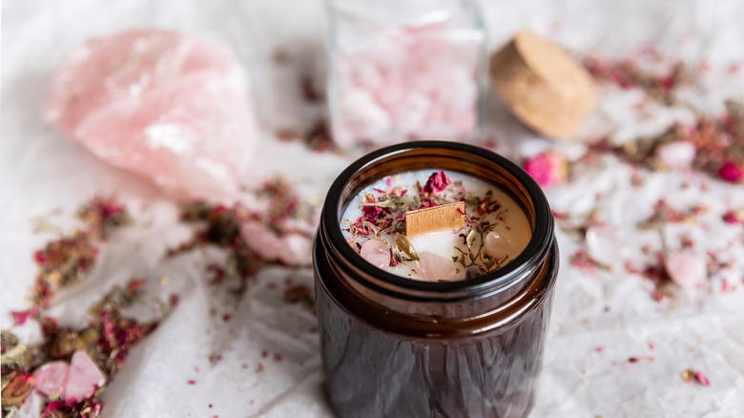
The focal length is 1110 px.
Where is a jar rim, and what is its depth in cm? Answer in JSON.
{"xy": [443, 287], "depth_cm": 33.0}
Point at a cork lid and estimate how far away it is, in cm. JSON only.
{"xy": [543, 85], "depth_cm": 48.0}
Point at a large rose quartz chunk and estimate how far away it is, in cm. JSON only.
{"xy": [158, 110], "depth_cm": 45.8}
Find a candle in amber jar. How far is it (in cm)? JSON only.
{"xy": [444, 241], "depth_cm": 35.8}
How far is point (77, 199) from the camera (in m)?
0.477
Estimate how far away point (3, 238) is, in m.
0.452
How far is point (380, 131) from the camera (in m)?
0.503
